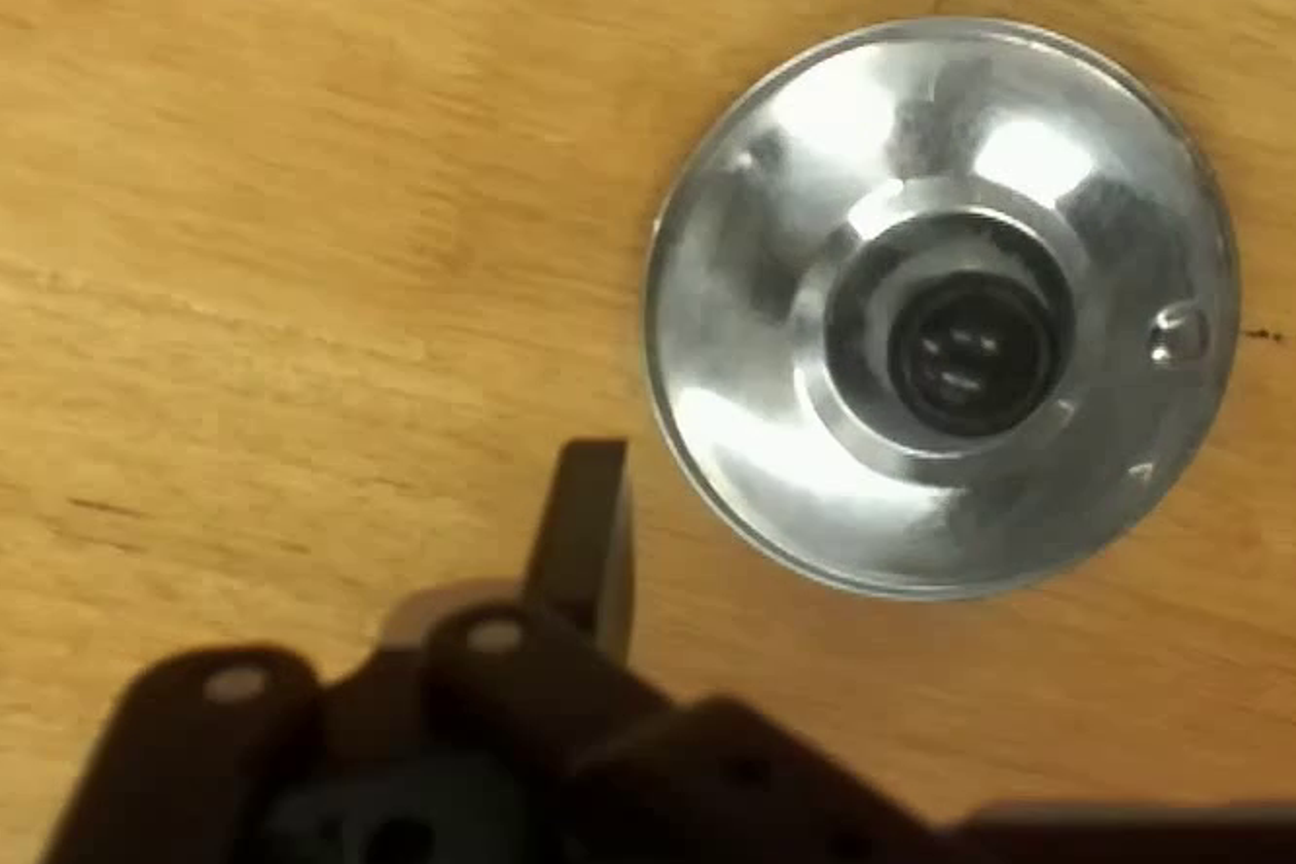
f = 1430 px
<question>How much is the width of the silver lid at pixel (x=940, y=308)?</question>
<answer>3.5 inches.</answer>
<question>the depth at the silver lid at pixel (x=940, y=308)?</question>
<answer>7.8 inches.</answer>
